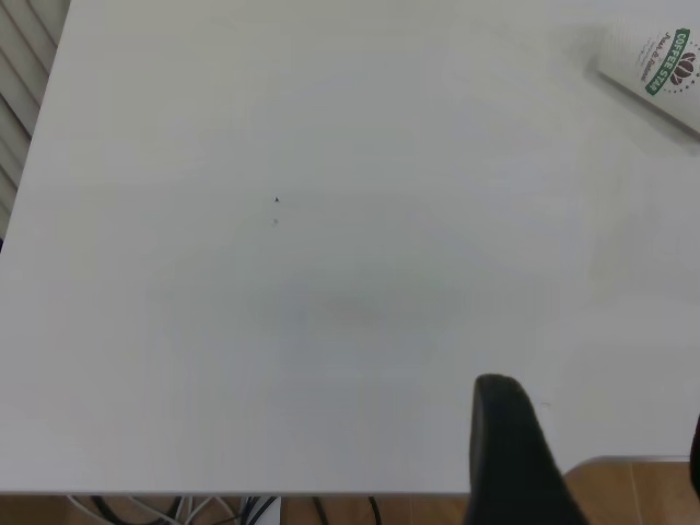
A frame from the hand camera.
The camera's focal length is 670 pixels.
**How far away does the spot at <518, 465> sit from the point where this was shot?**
9.3 cm

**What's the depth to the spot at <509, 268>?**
52.9 cm

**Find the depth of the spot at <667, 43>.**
52.8 cm

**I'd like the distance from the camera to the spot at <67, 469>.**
46.6 cm

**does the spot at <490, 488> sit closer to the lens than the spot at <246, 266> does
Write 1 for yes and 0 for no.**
1

